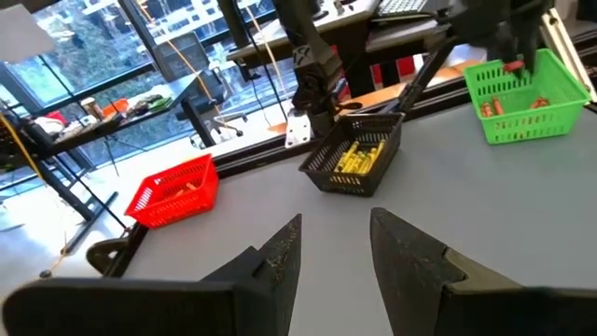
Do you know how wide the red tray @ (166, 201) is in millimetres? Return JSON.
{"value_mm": 164}
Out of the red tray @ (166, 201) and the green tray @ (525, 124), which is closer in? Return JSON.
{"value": "green tray"}
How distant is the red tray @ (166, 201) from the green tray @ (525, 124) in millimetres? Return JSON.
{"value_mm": 541}
